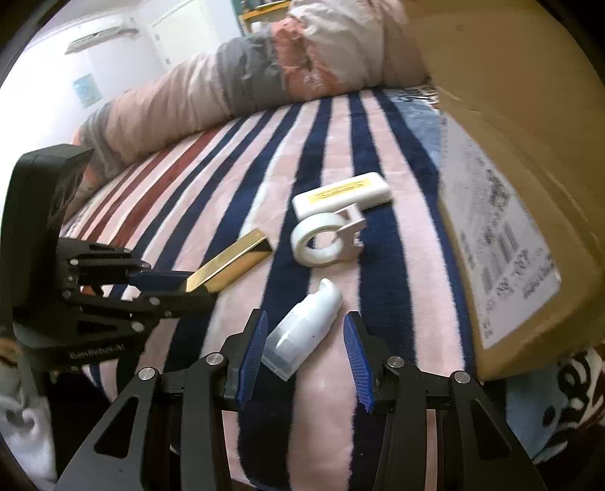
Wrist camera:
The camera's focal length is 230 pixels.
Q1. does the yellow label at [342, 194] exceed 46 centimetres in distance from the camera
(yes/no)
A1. No

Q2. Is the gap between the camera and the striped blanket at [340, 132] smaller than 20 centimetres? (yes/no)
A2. No

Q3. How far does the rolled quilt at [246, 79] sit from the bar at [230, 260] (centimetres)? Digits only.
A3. 49.5

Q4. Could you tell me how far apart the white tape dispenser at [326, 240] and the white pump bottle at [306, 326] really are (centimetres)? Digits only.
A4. 8.7

